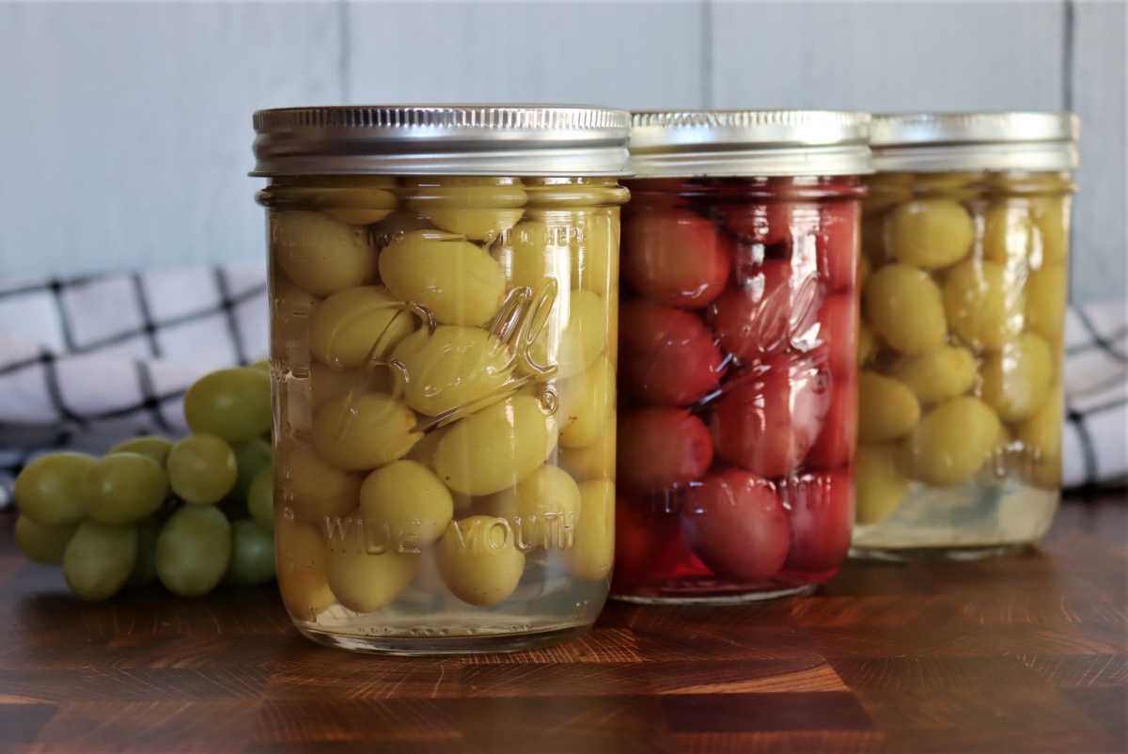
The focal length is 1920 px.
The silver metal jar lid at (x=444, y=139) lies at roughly 44 centimeters from the camera.
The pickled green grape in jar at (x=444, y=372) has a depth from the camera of 44 centimeters.
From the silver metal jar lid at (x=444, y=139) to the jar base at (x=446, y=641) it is 12 centimeters.
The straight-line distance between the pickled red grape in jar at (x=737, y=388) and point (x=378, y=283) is 10 centimeters.
